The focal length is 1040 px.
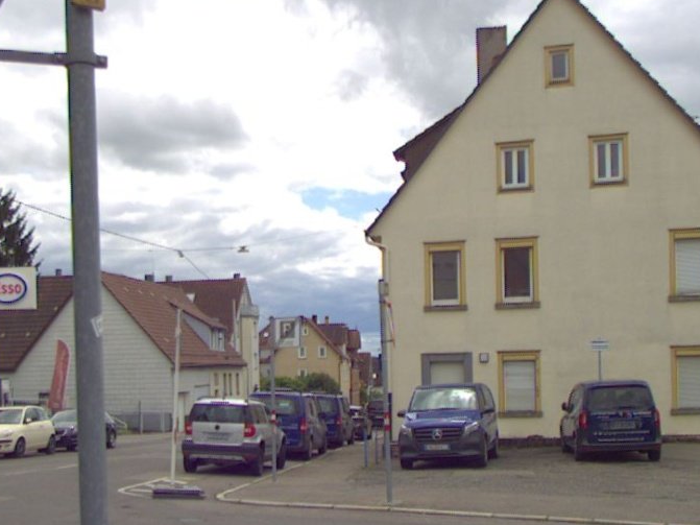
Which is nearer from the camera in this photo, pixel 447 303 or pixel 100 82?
pixel 100 82

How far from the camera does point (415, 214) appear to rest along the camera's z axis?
30621 mm

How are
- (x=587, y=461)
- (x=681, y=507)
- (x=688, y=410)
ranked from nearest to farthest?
(x=681, y=507), (x=587, y=461), (x=688, y=410)

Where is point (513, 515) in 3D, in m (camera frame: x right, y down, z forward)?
(2.12, 3.20, 13.73)

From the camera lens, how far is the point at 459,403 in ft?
76.5

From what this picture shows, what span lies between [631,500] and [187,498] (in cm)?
646

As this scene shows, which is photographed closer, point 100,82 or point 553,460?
point 100,82

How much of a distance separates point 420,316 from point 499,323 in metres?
2.21

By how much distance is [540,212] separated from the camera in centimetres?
3022

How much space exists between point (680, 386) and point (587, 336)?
8.98ft

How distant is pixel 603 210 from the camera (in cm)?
3005

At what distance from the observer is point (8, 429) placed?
28.3 meters

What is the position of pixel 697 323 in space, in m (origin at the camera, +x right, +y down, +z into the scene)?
(9.28, 1.65, 29.56)

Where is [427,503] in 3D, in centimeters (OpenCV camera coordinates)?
(108, 329, 1470)

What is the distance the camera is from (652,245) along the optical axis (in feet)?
98.0

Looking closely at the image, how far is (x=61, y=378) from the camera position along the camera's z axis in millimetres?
48104

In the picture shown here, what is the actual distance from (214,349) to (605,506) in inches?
2148

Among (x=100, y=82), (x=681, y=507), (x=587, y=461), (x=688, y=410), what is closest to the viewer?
(x=100, y=82)

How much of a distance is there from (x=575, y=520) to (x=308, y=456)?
46.1 feet

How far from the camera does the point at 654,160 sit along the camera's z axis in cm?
2998

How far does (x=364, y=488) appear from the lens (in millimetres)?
16363

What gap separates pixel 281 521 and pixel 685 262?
20102 millimetres

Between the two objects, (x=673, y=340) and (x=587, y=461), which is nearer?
(x=587, y=461)
